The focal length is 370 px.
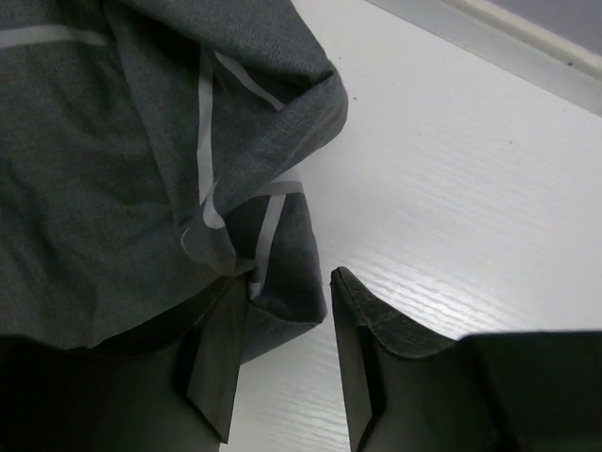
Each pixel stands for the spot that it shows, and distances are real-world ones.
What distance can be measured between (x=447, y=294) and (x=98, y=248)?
16.7cm

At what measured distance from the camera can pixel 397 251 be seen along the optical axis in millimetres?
186

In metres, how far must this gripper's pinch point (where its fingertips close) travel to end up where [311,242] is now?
0.024

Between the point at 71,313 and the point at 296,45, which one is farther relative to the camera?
the point at 71,313

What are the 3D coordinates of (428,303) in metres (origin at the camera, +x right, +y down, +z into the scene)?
(0.064, 0.037, 0.187)

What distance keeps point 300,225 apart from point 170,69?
8.7 cm

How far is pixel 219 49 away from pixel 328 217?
91 mm

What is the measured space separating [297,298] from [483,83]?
0.150m

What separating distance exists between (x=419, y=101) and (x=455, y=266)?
0.286 feet

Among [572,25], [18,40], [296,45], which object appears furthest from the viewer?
[572,25]

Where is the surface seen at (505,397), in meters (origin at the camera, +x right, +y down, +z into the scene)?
(0.017, 0.014, 0.030)

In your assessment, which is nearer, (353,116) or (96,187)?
(96,187)

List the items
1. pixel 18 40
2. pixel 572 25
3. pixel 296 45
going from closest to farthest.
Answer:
pixel 296 45 → pixel 18 40 → pixel 572 25

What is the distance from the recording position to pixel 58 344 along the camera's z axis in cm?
15.6

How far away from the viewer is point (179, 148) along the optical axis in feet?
0.518

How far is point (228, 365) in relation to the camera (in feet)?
0.365

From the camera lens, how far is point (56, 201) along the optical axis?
0.155 metres

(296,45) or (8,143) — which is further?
(8,143)

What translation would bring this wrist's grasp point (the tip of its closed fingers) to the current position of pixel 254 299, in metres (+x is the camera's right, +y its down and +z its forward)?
(-0.015, 0.013, 0.008)

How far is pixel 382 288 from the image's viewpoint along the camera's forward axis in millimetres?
185

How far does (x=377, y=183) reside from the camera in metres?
0.186

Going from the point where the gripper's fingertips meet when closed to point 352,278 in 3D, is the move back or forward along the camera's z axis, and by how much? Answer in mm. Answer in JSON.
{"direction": "back", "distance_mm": 25}

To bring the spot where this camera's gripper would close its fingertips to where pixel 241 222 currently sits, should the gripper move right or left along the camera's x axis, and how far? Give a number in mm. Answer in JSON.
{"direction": "left", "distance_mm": 20}

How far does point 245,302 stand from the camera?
0.143 meters

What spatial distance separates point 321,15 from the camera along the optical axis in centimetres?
18.4

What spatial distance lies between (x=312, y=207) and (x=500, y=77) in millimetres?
125

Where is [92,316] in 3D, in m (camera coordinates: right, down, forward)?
(-0.091, 0.037, 0.158)
